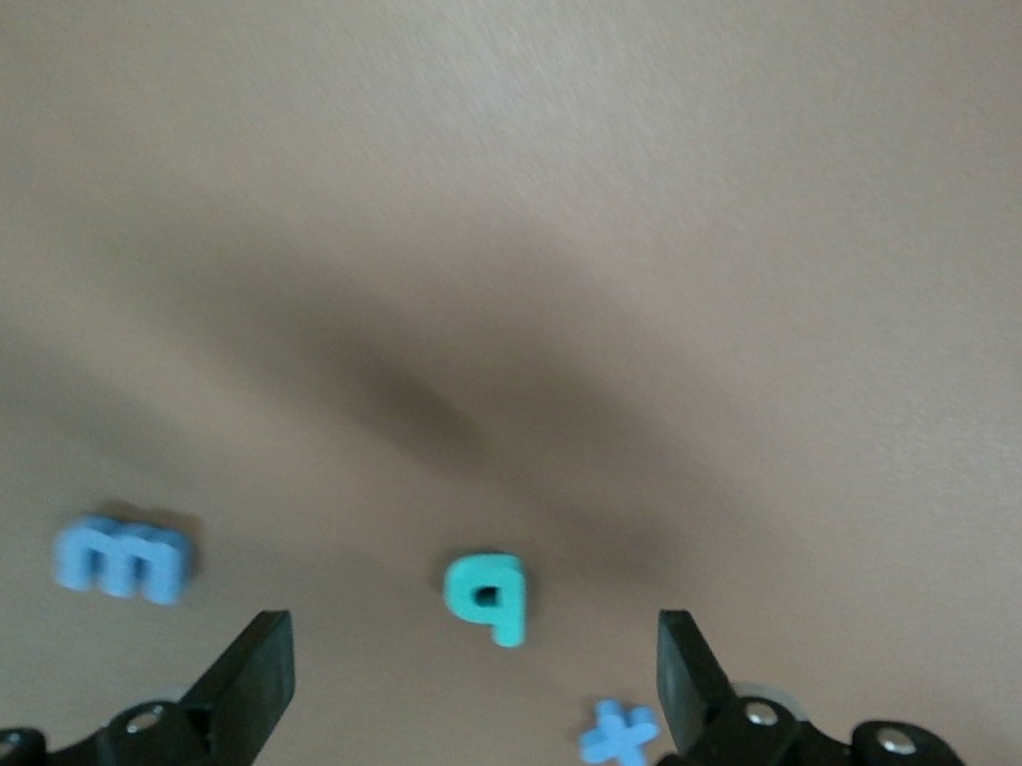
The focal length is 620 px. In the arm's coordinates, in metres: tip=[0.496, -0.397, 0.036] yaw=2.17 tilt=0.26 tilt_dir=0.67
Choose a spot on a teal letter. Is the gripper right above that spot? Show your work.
Teal letter: pixel (486, 597)
Going straight down, the gripper lands at: (482, 525)
Error right in the image ≈ 0.000 m
Error up in the image ≈ -0.028 m
Image right, in the arm's axes = (cos(yaw), sin(yaw)) = (cos(2.17), sin(2.17)) = (-0.564, 0.826)
Image up, in the arm's axes = (-sin(yaw), cos(yaw)) = (-0.826, -0.564)
Move = error right · image right + error up · image up = 0.000 · (-0.564, 0.826) + (-0.028) · (-0.826, -0.564) = (0.023, 0.016) m
Target = tip + move = (0.496, -0.397) + (0.023, 0.016) = (0.519, -0.381) m
Length of the move = √(0.023² + 0.016²) = 0.028 m
Lined up (within 0.02 m)? 0.028 ≥ 0.02, so no
